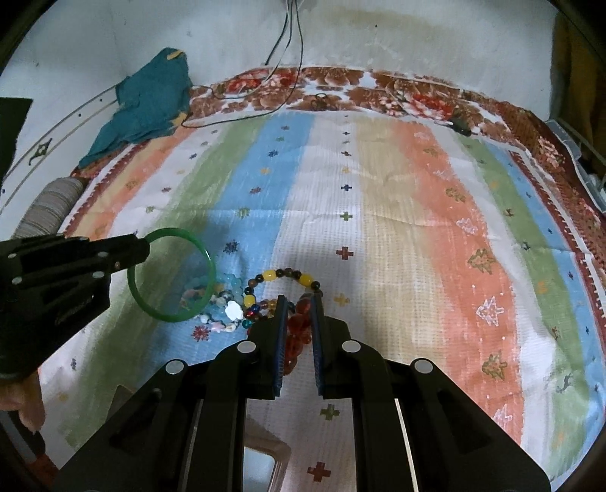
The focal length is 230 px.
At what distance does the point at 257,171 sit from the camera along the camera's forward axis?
1.287 ft

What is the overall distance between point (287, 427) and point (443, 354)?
6.51 inches

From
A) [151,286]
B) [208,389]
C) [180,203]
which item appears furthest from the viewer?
[180,203]

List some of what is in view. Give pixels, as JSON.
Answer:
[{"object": "pale blue bead bracelet", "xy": [231, 284]}, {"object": "yellow-and-dark bead bracelet", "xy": [282, 276]}, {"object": "red bead bracelet", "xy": [299, 326]}]

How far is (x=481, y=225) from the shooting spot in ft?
0.929

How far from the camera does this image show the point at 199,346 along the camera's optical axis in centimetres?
21.0

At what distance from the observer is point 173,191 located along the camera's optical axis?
1.242 ft

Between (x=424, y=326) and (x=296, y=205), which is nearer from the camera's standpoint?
(x=424, y=326)

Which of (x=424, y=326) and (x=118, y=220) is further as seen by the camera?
(x=118, y=220)

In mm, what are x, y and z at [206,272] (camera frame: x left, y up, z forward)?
(118, -31, 269)

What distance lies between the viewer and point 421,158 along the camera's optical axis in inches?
15.63

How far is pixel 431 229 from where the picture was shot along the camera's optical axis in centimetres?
28.0

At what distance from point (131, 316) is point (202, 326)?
10.4cm

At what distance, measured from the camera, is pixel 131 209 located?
35.8 centimetres

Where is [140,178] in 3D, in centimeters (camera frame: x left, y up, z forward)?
(37.9, 16.2, 43.1)

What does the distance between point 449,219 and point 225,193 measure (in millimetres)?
350

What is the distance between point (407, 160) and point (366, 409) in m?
0.443

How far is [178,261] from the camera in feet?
0.919
